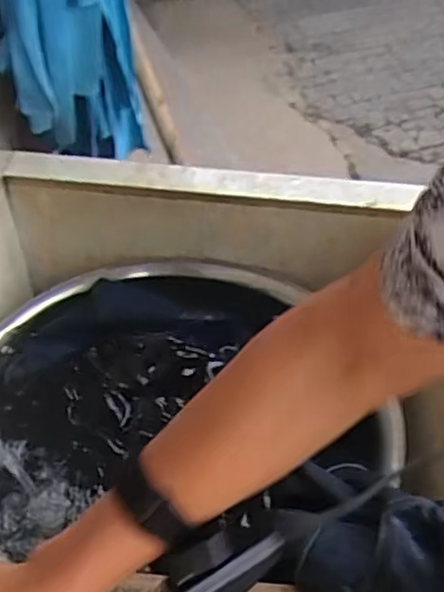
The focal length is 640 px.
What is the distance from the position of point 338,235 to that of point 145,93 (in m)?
0.318

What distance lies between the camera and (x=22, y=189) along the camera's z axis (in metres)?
0.690

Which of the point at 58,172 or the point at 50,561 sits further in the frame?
the point at 58,172

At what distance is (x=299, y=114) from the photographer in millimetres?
2243

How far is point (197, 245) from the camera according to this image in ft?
2.367

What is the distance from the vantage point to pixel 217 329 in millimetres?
673

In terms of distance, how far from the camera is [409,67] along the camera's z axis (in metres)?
2.559

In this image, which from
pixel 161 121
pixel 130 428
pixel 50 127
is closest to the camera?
pixel 130 428

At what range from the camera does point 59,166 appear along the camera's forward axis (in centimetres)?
69.0

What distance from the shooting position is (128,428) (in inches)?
22.79

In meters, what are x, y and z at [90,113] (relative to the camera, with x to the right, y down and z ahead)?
(-0.151, -0.205, 0.758)

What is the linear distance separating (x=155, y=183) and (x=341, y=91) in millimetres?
1902

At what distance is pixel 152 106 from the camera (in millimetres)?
851

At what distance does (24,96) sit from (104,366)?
0.996ft

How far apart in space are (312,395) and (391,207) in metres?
0.394

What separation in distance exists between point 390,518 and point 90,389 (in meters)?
0.312

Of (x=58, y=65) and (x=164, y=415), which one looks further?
(x=58, y=65)

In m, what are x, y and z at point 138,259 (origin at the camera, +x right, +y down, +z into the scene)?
(-0.096, -0.039, 0.737)

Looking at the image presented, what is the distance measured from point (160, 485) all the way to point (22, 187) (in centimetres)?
44.9

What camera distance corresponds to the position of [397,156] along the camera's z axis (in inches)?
88.11

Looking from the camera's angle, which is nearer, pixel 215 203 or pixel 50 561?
pixel 50 561

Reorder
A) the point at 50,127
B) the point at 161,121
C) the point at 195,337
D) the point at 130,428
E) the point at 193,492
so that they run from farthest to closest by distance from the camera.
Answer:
the point at 161,121 → the point at 50,127 → the point at 195,337 → the point at 130,428 → the point at 193,492

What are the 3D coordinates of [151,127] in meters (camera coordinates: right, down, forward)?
(-0.092, -0.212, 0.851)
